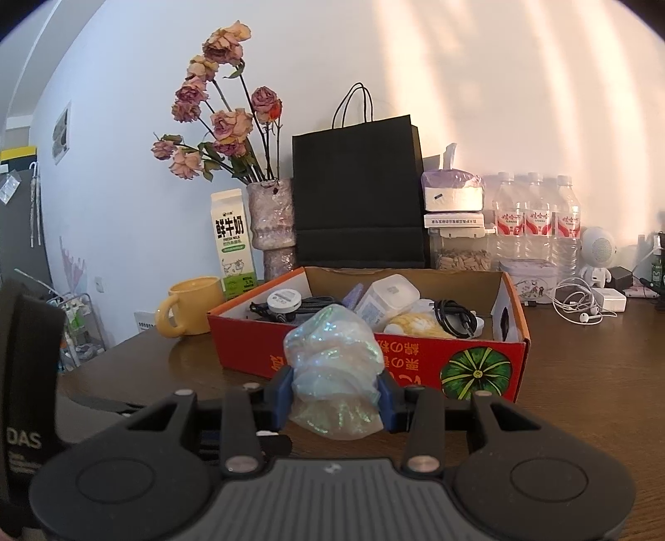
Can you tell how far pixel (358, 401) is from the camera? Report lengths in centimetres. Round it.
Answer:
Somewhere near 12 cm.
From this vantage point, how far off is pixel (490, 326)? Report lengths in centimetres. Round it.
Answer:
39 cm from the camera.
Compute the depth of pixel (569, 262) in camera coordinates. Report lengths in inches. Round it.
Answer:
Depth: 19 in.
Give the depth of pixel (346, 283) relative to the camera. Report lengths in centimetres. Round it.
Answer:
50 cm from the camera.
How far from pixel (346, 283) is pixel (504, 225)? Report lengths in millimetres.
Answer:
roughly 322 mm
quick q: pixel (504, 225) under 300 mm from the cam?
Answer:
No.
